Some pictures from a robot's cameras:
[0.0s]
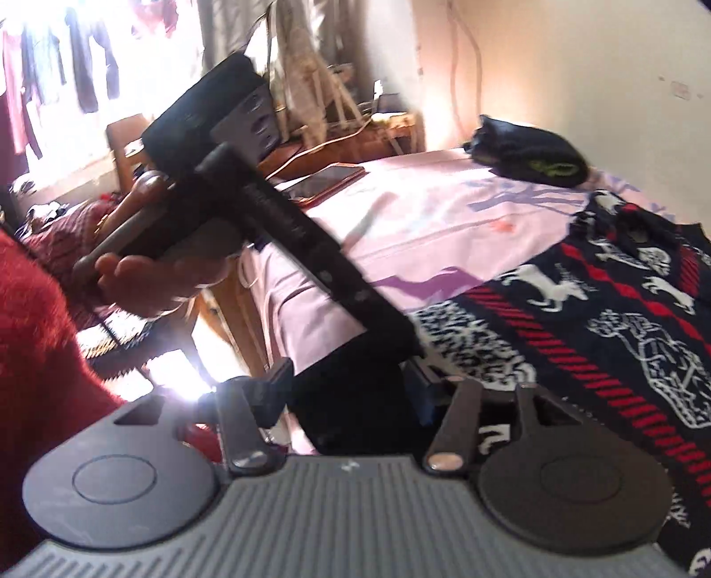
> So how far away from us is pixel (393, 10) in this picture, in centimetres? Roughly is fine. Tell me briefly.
Looks like 54cm.
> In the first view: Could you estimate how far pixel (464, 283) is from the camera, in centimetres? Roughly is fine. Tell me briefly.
Approximately 20cm.
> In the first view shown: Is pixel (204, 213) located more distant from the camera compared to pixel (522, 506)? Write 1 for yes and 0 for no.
1
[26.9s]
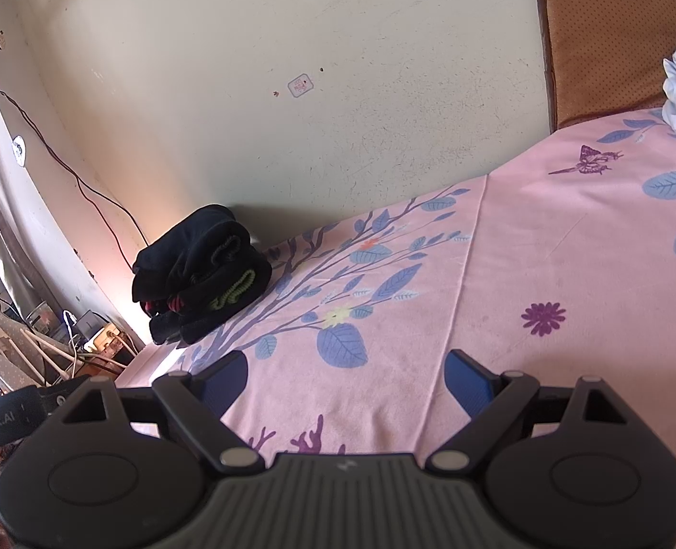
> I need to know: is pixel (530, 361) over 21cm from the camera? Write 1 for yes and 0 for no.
0
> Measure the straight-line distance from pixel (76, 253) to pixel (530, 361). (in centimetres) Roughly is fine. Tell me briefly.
About 70cm.
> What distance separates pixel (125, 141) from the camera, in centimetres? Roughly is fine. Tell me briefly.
It's 51cm away.
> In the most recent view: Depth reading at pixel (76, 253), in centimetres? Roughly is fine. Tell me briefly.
It's 53cm away.
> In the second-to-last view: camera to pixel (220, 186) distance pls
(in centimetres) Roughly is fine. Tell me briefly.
Somewhere near 11cm.
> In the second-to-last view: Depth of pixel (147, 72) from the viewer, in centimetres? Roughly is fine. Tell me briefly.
Its depth is about 119cm.
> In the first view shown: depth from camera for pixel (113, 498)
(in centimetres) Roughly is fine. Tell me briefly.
Depth: 4cm.
